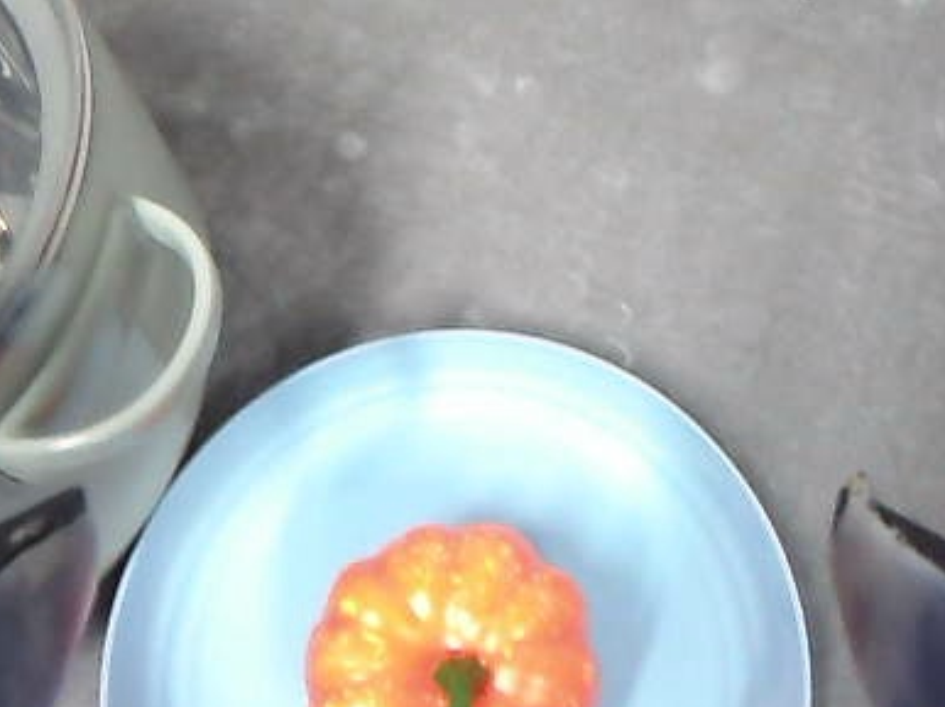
Along the approach direction, how far is the orange pumpkin at (454, 669) past the fingertips? (in centimeters) Just the number.
11.1

How far would my fingertips travel in a straight line to get to the blue plate at (454, 429)? (in centimeters) Just the number.
23.4

